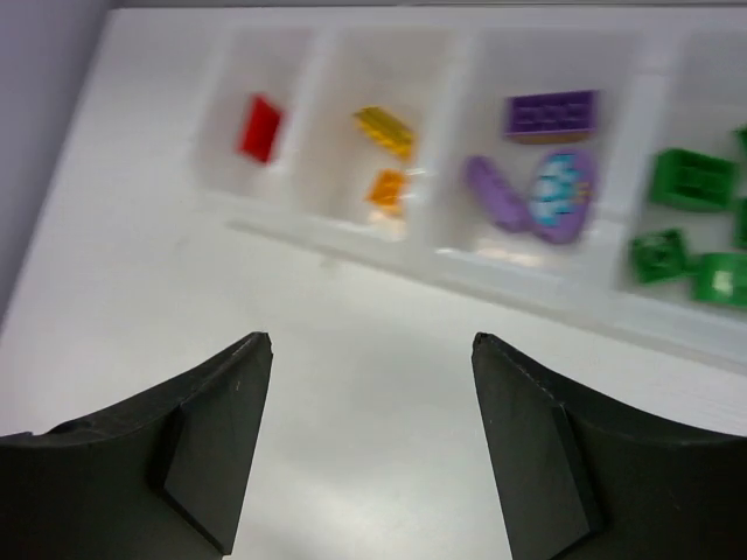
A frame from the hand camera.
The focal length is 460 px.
**Which way — left or right — should the gripper slide to line up with the red lego at <258, 134>?**
left

**Is the yellow lego at <385, 128> offset to the left relative to the end effector?**
No

